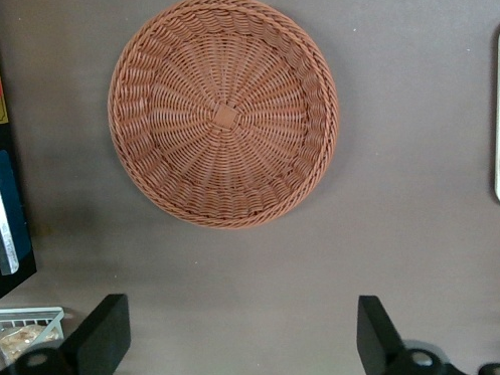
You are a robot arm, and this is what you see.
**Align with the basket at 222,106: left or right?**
Left

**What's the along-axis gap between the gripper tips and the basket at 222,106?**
About 0.381 metres

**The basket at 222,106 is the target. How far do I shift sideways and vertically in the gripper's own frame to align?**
Left: 0.056 metres; up: 0.085 metres

